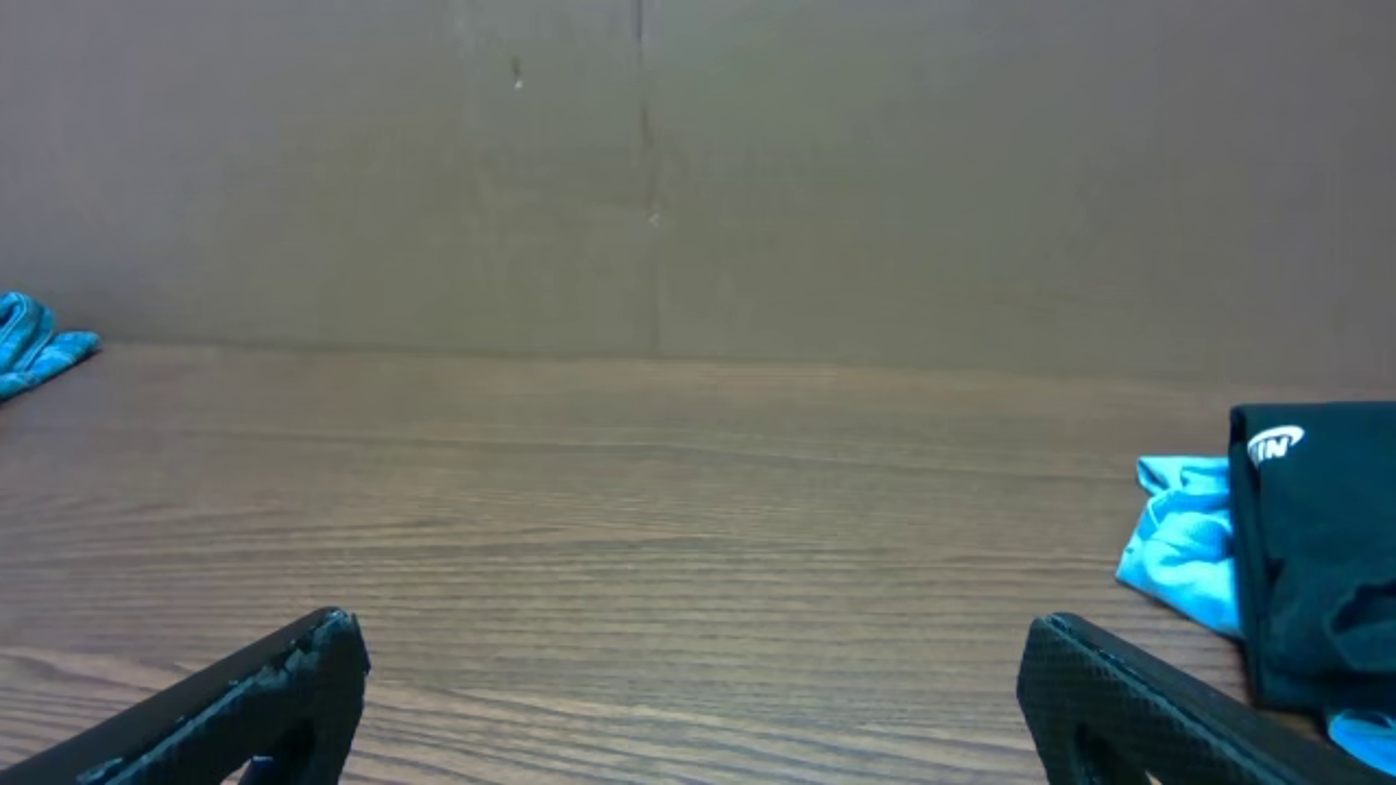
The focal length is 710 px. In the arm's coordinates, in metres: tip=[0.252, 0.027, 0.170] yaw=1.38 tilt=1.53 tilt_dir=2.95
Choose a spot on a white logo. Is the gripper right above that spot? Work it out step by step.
White logo: at (1272, 443)
Spot straight below the gripper: below the image
Error right in the image: about 0.287 m
Error up in the image: about 0.236 m
Image right, in the arm's axes = (cos(yaw), sin(yaw)) = (cos(1.38), sin(1.38)) = (0.190, 0.982)
Image up, in the arm's axes = (-sin(yaw), cos(yaw)) = (-0.982, 0.190)
Move = error right * image right + error up * image up = 0.287 * (0.190, 0.982) + 0.236 * (-0.982, 0.190) = (-0.177, 0.327) m
Goal = tip + move = (0.252, 0.027) + (-0.177, 0.327) = (0.075, 0.354) m
Distance to move = sqrt((-0.177)^2 + 0.327^2) = 0.372 m
Lined up (within 0.02 m)? 0.372 >= 0.02, so no
